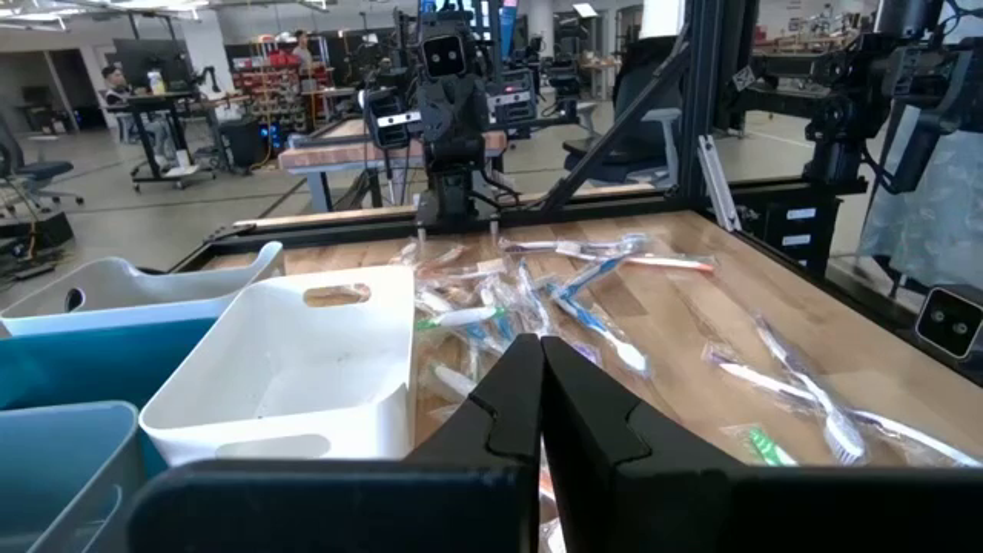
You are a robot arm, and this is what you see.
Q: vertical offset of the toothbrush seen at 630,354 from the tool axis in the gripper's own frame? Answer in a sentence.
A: It's 136 mm down in the gripper's frame.
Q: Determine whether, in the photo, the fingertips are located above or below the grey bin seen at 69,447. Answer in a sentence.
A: The fingertips appear above the grey bin seen at 69,447 in the photo.
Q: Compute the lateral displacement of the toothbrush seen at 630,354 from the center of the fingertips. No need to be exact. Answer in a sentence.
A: That's 98 mm to the right.
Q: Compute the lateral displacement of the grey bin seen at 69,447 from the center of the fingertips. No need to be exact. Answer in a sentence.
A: That's 250 mm to the left.
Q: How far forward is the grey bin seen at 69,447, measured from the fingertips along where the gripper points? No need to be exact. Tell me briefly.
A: 132 mm ahead.
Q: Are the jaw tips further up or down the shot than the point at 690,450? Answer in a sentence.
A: In the shot, the jaw tips appear further up.
